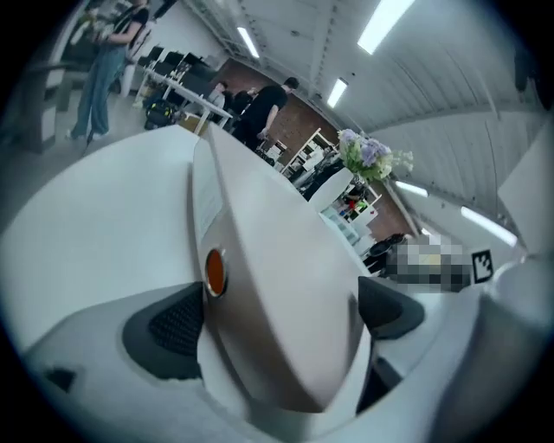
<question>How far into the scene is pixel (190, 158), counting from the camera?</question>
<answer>Approx. 0.22 metres</answer>
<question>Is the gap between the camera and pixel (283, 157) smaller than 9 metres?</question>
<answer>Yes</answer>
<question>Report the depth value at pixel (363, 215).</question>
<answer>Approx. 4.10 metres</answer>
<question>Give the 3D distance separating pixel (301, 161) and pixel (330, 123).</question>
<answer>Approx. 1.77 metres</answer>
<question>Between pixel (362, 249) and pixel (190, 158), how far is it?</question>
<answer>Approx. 4.98 metres</answer>
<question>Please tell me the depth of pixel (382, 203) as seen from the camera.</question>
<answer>Approx. 4.16 metres</answer>
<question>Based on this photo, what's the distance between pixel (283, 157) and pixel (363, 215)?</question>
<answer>Approx. 3.38 metres</answer>
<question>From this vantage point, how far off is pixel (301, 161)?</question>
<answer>Approx. 3.72 metres</answer>
